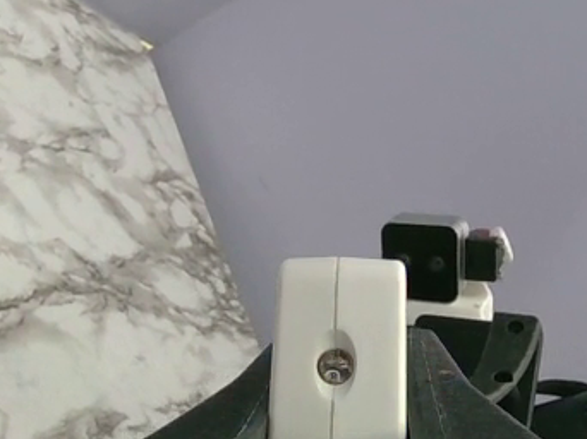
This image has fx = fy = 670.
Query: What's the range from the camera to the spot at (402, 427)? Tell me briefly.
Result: About 10.0 cm from the camera.
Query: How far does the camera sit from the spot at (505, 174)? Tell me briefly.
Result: About 80.6 cm from the camera.
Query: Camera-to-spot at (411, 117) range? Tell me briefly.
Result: Somewhere near 86.4 cm.
